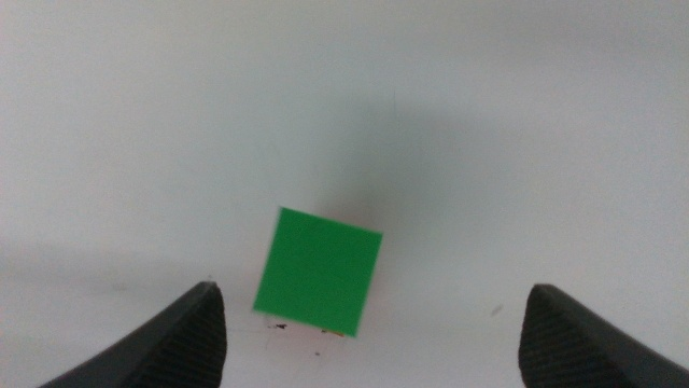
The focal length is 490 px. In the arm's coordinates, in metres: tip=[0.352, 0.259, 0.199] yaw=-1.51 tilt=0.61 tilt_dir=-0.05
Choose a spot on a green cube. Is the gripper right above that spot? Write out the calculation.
Green cube: at (320, 271)
Where the gripper would land: (343, 325)
Error right in the picture ≈ -0.010 m
Error up in the picture ≈ 0.022 m
Picture right, in the arm's axes = (cos(yaw), sin(yaw)) = (cos(-1.51), sin(-1.51)) = (0.061, -0.998)
Picture up, in the arm's axes = (-sin(yaw), cos(yaw)) = (0.998, 0.061)
Move = error right * picture right + error up * picture up = -0.010 * (0.061, -0.998) + 0.022 * (0.998, 0.061) = (0.021, 0.011) m
Goal = tip + move = (0.352, 0.259) + (0.021, 0.011) = (0.373, 0.270) m
Length of the move = sqrt(0.021^2 + 0.011^2) = 0.024 m
Lined up (within 0.02 m)? 0.024 >= 0.02, so no
